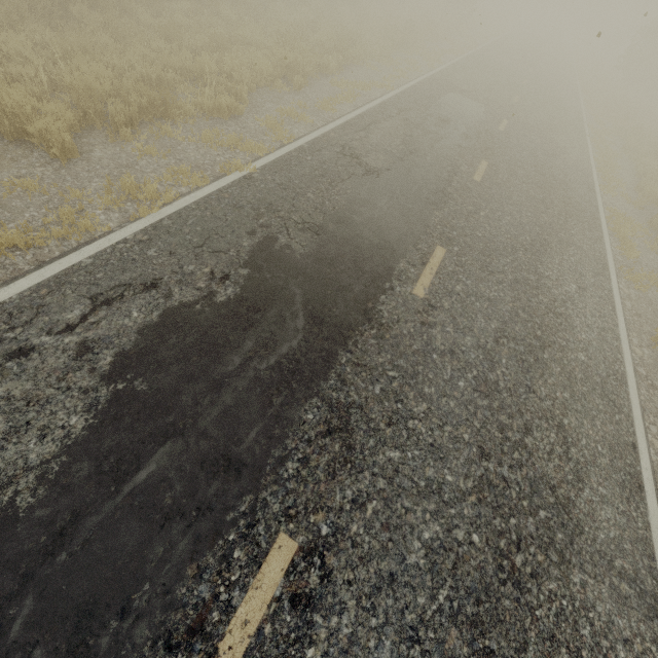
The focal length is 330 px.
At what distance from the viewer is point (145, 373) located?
3.13 meters

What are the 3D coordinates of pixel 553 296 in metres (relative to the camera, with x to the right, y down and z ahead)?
(4.05, -0.58, 5.93)

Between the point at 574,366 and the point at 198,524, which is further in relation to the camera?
the point at 574,366

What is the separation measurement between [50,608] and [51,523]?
498 millimetres

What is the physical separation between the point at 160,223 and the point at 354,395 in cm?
345

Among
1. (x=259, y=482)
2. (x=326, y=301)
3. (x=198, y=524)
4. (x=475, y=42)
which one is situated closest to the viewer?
(x=198, y=524)

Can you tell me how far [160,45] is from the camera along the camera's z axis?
7.75 metres

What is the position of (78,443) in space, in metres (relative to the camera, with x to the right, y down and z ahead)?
(-2.02, 0.92, 2.65)

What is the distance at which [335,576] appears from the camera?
2.57 meters

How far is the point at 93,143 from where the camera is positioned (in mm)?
5348

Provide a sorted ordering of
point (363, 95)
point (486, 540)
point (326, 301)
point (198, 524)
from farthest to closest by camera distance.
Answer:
point (363, 95) → point (326, 301) → point (486, 540) → point (198, 524)

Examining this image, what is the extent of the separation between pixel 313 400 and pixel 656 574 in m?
4.01

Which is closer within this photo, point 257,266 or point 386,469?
point 386,469

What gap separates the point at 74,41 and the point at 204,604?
9.48 metres

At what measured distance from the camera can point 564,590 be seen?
9.92 ft

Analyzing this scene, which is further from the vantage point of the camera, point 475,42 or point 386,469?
point 475,42

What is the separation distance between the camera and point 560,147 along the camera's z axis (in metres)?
12.1

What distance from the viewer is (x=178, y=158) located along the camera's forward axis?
225 inches

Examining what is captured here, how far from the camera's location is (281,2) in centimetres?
1277

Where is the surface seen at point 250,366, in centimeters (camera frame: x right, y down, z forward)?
(-82, 39, 345)

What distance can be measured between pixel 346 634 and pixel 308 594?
1.22 feet

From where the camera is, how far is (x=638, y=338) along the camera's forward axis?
6.30 meters

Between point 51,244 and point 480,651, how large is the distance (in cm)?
590
